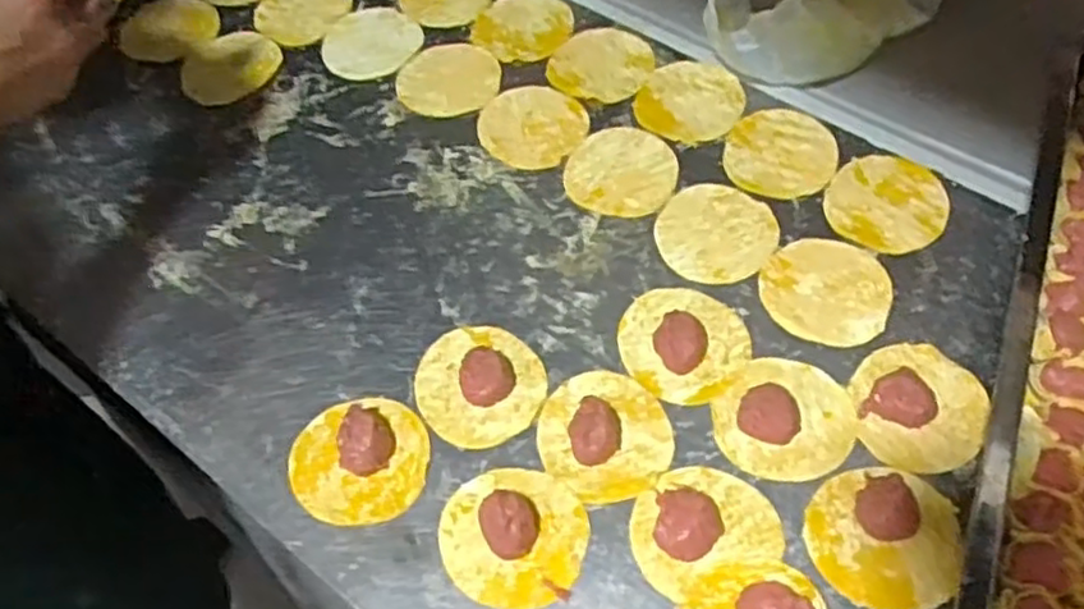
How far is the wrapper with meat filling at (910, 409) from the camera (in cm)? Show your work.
Edges: (852, 400), (989, 400)
Actual size ~ 8.4 cm
Apparent size = 989 - 852 = 137 px
Focal length ~ 860 px
Depth = focal length * actual size / apparent size = 860 * 8.4 / 137 = 52.7 cm
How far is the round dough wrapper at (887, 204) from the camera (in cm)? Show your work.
Edges: (822, 204), (951, 204)
Actual size ~ 9.2 cm
Apparent size = 951 - 822 = 129 px
Depth = focal length * actual size / apparent size = 860 * 9.2 / 129 = 61.3 cm
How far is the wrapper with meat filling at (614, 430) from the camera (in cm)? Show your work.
Edges: (536, 437), (674, 437)
Actual size ~ 8.5 cm
Apparent size = 674 - 536 = 138 px
Depth = focal length * actual size / apparent size = 860 * 8.5 / 138 = 53.0 cm
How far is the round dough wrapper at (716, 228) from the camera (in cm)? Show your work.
Edges: (653, 234), (780, 234)
Actual size ~ 9.1 cm
Apparent size = 780 - 653 = 127 px
Depth = focal length * actual size / apparent size = 860 * 9.1 / 127 = 61.6 cm
